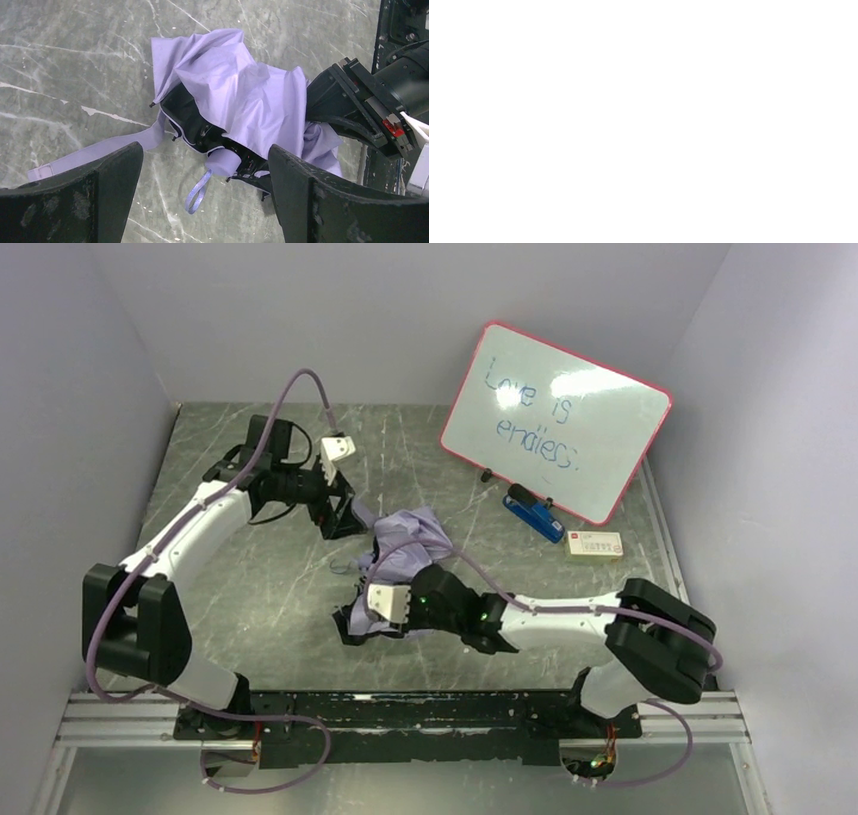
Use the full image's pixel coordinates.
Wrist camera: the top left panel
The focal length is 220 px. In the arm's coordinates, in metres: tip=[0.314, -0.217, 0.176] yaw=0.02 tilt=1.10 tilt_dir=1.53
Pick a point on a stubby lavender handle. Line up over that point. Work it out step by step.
Stubby lavender handle: at (223, 162)
Where the gripper would land: (195, 158)
Gap right in the picture ≈ 0.029 m
Gap up in the picture ≈ -0.006 m
Picture right, in the arm's axes = (cos(yaw), sin(yaw)) = (cos(0.02), sin(0.02)) = (1.000, 0.020)
Picture up, in the arm's axes = (-sin(yaw), cos(yaw)) = (-0.020, 1.000)
Move = gap right × picture right + gap up × picture up = 0.029 × (1.000, 0.020) + (-0.006) × (-0.020, 1.000) = (0.029, -0.005) m
New position = tip + move = (0.314, -0.217) + (0.029, -0.005) = (0.343, -0.222) m
Distance to move = √(0.029² + (-0.005)²) = 0.029 m
Lined up before the move (within 0.02 m)? 0.029 ≥ 0.02, so no
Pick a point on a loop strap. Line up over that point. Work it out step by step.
Loop strap: at (197, 190)
Where the gripper would land: (195, 158)
Gap right in the picture ≈ 0.003 m
Gap up in the picture ≈ -0.043 m
Picture right, in the arm's axes = (cos(yaw), sin(yaw)) = (cos(0.02), sin(0.02)) = (1.000, 0.020)
Picture up, in the arm's axes = (-sin(yaw), cos(yaw)) = (-0.020, 1.000)
Move = gap right × picture right + gap up × picture up = 0.003 × (1.000, 0.020) + (-0.043) × (-0.020, 1.000) = (0.004, -0.043) m
New position = tip + move = (0.314, -0.217) + (0.004, -0.043) = (0.318, -0.260) m
Distance to move = √(0.004² + (-0.043)²) = 0.043 m
Lined up before the move (within 0.02 m)? 0.043 ≥ 0.02, so no
